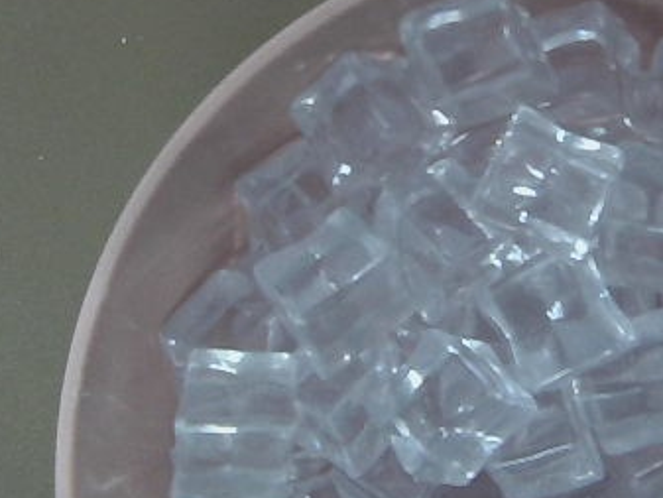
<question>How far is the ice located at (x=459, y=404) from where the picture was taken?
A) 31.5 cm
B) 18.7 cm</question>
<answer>B</answer>
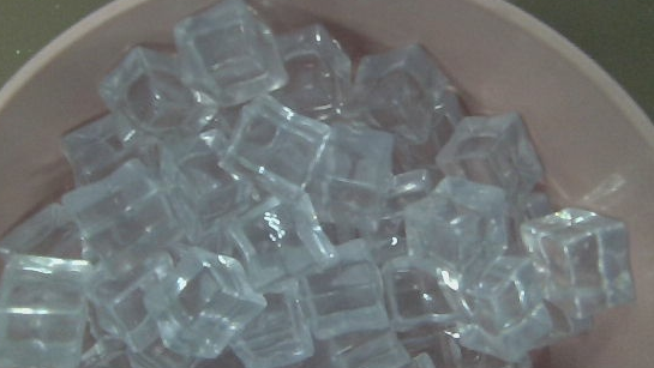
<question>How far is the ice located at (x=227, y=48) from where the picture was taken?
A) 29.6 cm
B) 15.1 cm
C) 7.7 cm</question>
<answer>B</answer>
